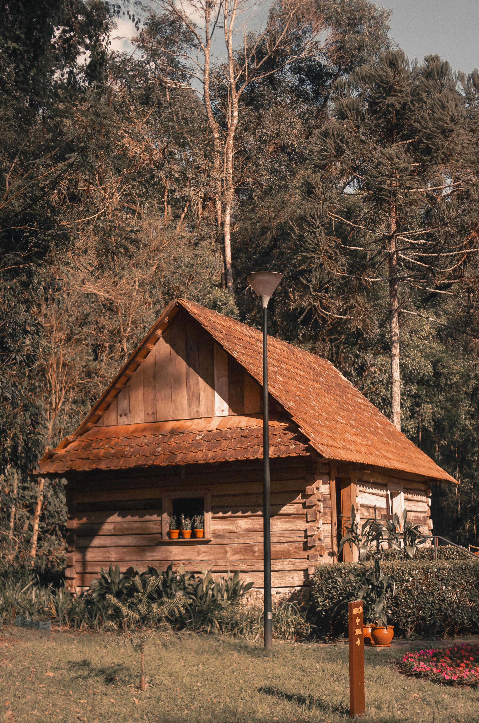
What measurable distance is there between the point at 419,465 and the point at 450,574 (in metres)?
6.78

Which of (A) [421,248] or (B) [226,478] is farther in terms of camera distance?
(A) [421,248]

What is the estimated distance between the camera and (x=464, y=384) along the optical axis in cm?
3238

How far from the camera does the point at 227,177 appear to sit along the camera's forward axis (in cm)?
3497

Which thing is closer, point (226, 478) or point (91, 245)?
point (226, 478)

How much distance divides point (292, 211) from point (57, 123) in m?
20.4

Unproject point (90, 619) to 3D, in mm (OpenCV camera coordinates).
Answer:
(-2658, 4611, 12836)

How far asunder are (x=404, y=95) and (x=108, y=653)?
21.6m

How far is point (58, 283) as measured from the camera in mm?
16562

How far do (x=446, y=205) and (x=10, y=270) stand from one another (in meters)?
14.3

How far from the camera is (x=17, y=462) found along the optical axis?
658 inches

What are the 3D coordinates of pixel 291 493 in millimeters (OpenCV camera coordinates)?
(955, 2415, 13164)

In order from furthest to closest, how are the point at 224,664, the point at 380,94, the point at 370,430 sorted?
the point at 380,94
the point at 370,430
the point at 224,664

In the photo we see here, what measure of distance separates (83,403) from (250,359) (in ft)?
29.8

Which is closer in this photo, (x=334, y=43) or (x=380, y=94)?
(x=380, y=94)

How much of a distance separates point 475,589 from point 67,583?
8070mm

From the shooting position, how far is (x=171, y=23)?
3853cm

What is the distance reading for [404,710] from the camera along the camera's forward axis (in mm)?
7508

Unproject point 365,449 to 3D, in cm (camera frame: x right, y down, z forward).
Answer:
(263, 184, 1506)

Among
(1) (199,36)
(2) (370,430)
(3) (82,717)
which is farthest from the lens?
(1) (199,36)

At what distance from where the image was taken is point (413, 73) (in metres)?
25.3

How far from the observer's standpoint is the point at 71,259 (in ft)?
57.7

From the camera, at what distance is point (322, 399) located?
16.5m
